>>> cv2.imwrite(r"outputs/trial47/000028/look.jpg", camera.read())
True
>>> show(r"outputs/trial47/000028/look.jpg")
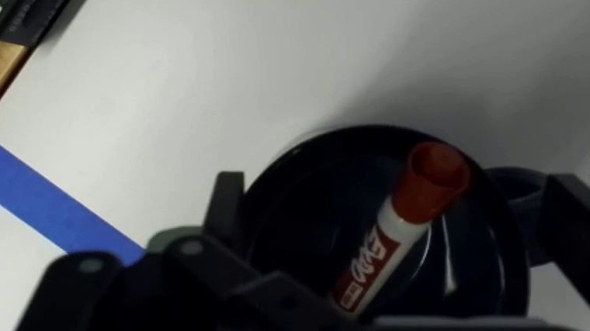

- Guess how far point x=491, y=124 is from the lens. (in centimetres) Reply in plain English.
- Estimated at 27.6 centimeters.
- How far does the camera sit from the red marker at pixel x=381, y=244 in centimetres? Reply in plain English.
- About 19.1 centimeters.
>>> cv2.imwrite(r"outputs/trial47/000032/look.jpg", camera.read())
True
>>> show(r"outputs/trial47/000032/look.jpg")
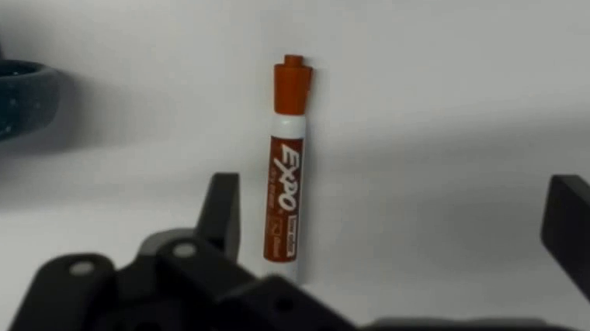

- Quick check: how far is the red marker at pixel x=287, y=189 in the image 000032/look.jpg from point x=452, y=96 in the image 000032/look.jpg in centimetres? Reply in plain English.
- The distance is about 9.7 centimeters.
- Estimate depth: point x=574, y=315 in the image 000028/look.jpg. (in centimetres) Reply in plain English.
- That's 29.1 centimeters.
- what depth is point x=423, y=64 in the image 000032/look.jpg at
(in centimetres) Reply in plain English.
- Its depth is about 28.4 centimeters.
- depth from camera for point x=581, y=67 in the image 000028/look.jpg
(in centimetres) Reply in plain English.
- Somewhere near 27.4 centimeters.
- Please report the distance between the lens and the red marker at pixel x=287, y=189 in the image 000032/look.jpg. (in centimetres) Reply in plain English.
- It's 28.6 centimeters away.
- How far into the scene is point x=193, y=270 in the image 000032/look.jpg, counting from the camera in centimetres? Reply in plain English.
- Around 11.0 centimeters.
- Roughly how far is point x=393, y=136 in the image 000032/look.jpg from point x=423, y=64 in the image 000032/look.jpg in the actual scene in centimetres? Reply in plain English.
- I get 3.9 centimeters.
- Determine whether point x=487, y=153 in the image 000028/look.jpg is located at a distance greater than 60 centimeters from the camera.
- no
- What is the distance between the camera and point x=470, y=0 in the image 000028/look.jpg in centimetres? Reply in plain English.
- 26.8 centimeters from the camera.
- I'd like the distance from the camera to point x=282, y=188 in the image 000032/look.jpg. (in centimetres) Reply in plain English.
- Estimated at 28.6 centimeters.
